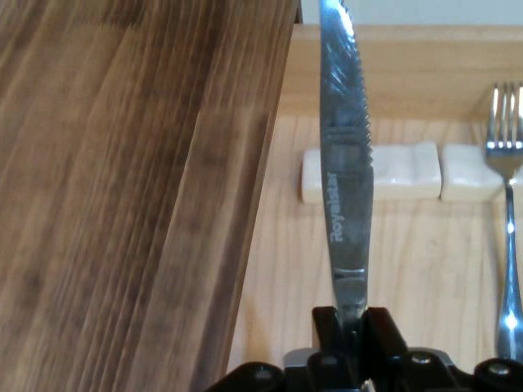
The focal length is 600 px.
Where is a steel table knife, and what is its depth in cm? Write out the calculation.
Location: (345, 167)
Endpoints: (321, 167), (371, 164)
Size in pixels = sqrt((371 - 321)^2 + (167 - 164)^2) = 50 px
Real size ≈ 1.4 cm
Depth = focal length * real size / size in pixels = 600 * 1.4 / 50 = 16.8 cm
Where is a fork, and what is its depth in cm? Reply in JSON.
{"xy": [509, 199], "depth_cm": 45.1}
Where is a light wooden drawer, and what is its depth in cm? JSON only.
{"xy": [422, 59], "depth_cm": 45.7}
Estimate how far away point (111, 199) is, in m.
0.39
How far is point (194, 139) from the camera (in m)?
0.40
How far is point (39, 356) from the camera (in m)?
0.34
